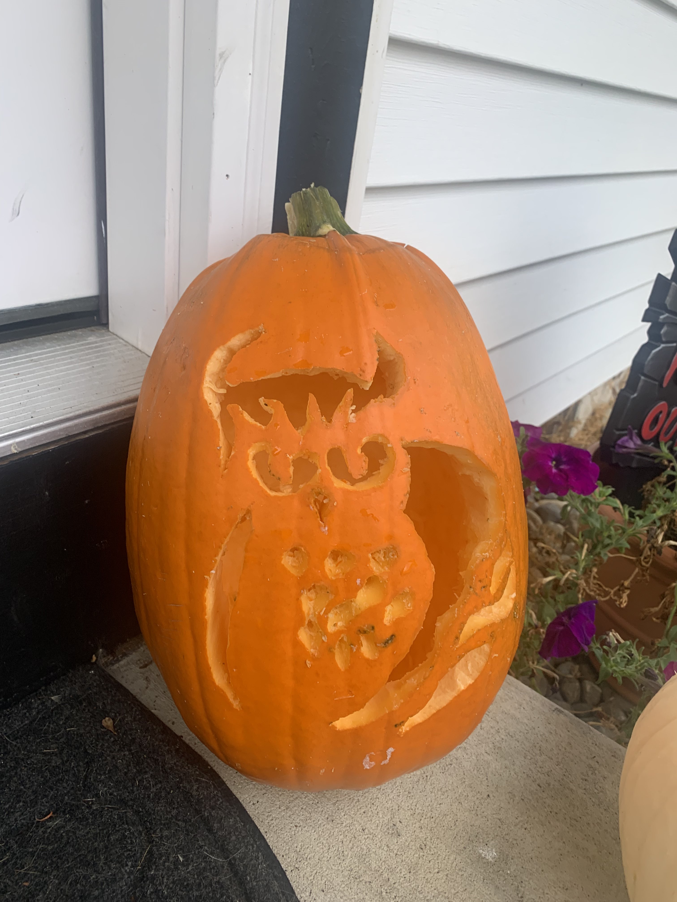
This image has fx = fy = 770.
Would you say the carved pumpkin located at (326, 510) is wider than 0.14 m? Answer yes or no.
Yes.
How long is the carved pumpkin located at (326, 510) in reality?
0.361 m.
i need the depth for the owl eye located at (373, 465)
0.459 m.
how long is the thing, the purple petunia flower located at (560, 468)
0.082 m.
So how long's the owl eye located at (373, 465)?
0.038 m.
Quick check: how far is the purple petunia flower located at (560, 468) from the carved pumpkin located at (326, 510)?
0.438 m.
